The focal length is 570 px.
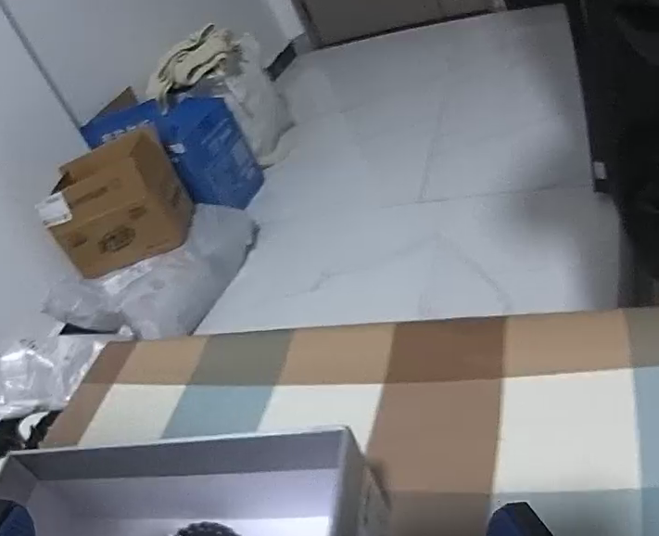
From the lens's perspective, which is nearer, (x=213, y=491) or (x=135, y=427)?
(x=213, y=491)

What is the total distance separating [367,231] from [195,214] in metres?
0.380

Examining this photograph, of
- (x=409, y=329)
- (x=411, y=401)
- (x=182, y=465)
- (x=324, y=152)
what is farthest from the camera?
(x=324, y=152)

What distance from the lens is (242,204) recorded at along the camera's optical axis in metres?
1.425

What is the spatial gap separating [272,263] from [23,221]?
55.3 centimetres

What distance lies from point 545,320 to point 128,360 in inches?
10.78

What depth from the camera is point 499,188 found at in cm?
115.2

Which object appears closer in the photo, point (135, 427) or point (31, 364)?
point (135, 427)

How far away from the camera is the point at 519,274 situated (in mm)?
938

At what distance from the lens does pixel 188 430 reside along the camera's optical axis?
307 mm

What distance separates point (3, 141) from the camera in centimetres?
107.8

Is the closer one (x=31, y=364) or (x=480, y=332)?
(x=480, y=332)

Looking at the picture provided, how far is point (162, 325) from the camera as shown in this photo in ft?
3.401

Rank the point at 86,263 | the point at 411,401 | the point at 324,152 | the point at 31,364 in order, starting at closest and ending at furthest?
the point at 411,401
the point at 31,364
the point at 86,263
the point at 324,152

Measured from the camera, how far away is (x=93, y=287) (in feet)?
3.723

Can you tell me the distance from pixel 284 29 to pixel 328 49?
0.220m

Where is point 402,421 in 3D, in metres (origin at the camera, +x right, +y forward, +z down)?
(0.036, 0.265, 0.072)

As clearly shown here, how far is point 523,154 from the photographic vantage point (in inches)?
48.05

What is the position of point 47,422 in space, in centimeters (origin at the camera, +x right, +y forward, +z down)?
(-52.6, 95.1, 28.1)

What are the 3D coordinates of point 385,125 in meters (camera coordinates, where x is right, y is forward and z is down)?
(0.160, 1.573, -0.400)

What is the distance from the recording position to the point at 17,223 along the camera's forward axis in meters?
1.097

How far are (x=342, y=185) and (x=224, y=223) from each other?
31.1cm

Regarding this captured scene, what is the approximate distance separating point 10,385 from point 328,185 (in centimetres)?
86.3
